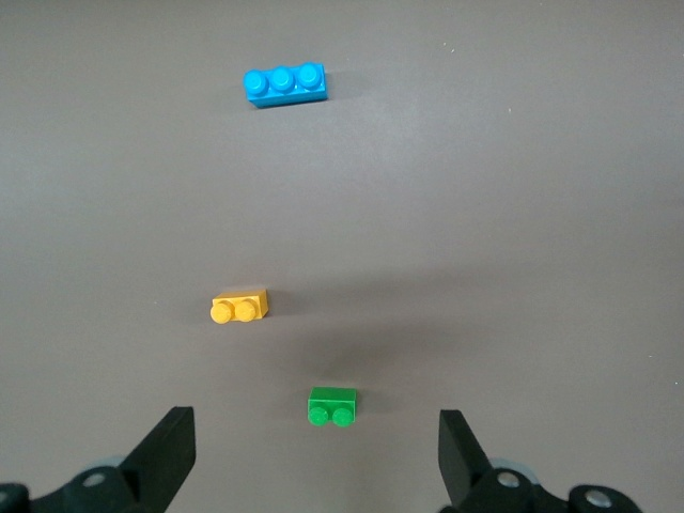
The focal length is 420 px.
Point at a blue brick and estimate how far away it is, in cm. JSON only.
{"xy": [281, 86], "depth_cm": 47.7}
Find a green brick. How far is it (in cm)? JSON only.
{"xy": [333, 405], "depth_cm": 54.7}
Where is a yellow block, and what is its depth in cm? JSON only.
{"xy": [246, 307], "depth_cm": 52.1}
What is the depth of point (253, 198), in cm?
54.9
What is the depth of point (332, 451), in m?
0.604
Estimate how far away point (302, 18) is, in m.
0.510
